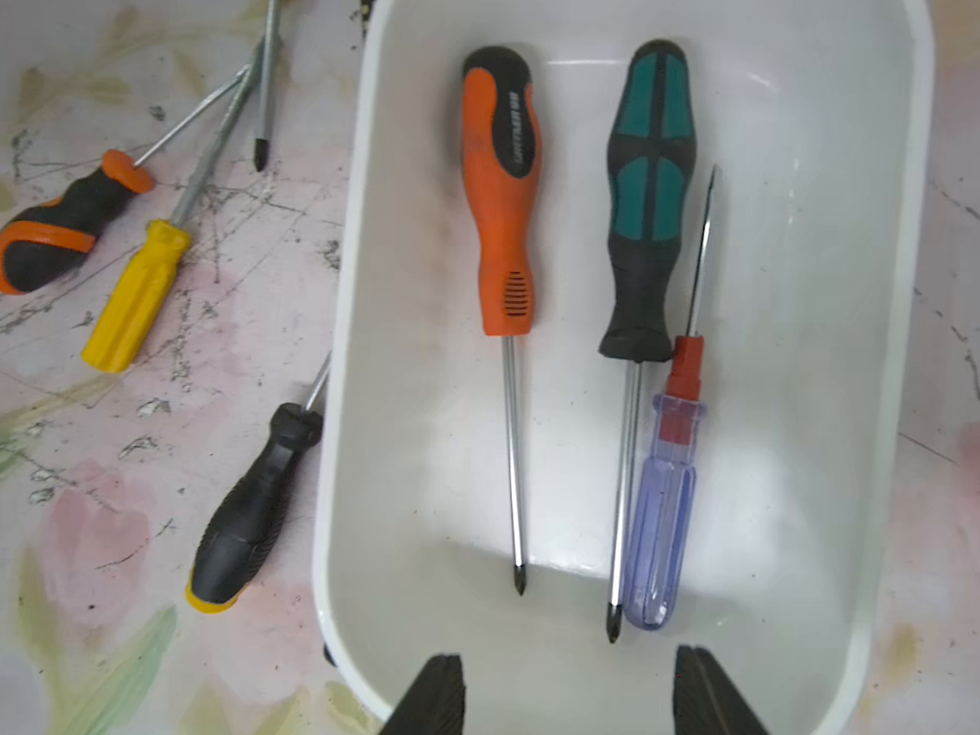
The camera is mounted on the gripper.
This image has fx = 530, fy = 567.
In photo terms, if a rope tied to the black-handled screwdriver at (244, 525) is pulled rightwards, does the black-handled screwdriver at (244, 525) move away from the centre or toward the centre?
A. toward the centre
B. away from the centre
A. toward the centre
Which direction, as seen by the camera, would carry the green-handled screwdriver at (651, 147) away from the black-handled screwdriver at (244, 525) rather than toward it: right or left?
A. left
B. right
B. right
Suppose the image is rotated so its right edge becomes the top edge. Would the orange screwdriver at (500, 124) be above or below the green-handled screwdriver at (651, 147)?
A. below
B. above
A. below
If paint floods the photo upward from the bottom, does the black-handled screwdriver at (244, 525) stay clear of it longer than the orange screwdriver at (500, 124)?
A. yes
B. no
B. no
